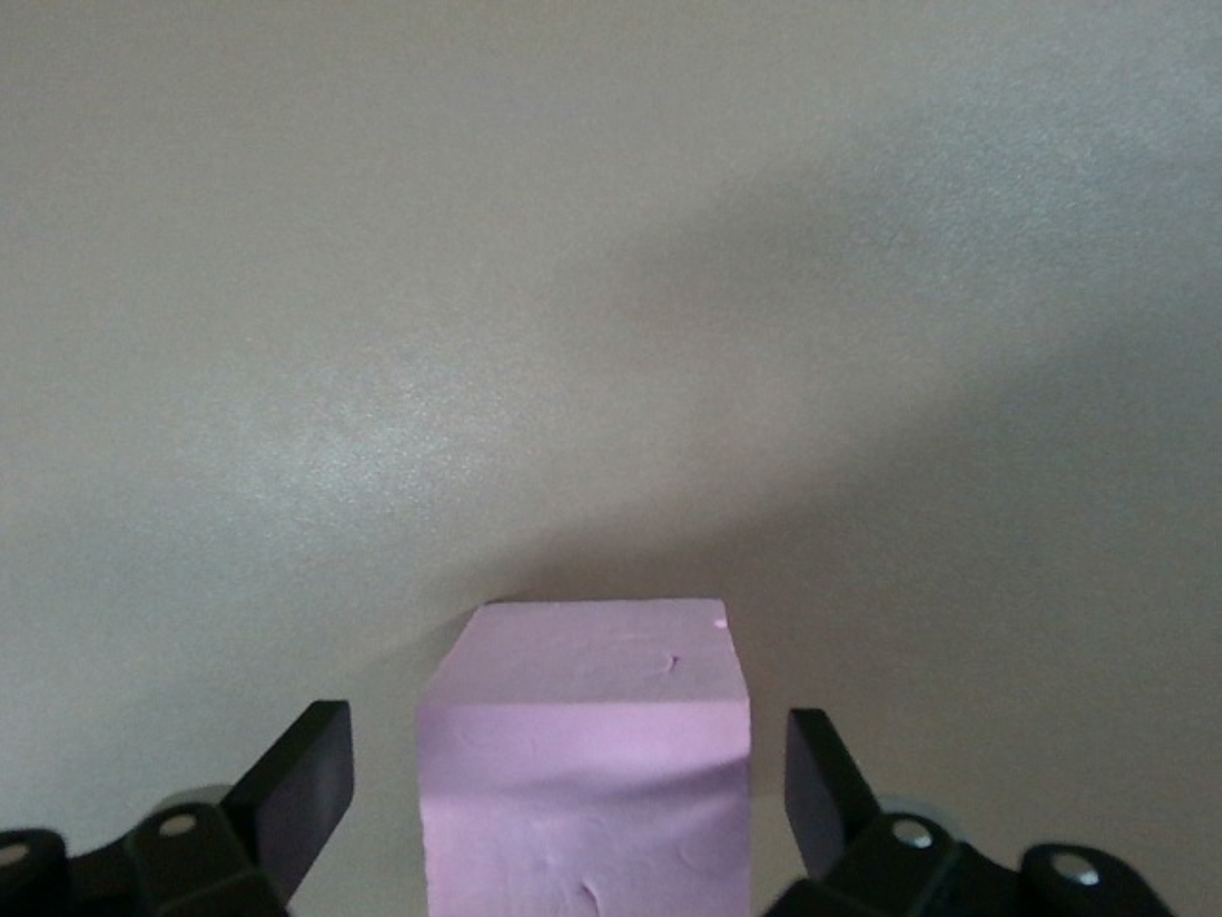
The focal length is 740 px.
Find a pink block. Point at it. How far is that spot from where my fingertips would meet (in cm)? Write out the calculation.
Where the fingertips would meet: at (570, 746), depth ≈ 16.4 cm
Pink block: at (583, 726), depth ≈ 13.6 cm
Forward = object depth − fingertip depth = 13.6 − 16.4 = -2.8 cm
Right of the fingertips ≈ 0.4 cm
Down from the fingertips ≈ -1.4 cm
Distance = √(forward² + right² + down²) = √((-2.8)² + 0.4² + (-1.4)²) = 3.2 cm
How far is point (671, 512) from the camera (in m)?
0.190
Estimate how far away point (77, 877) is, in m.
0.101
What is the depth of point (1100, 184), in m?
0.171
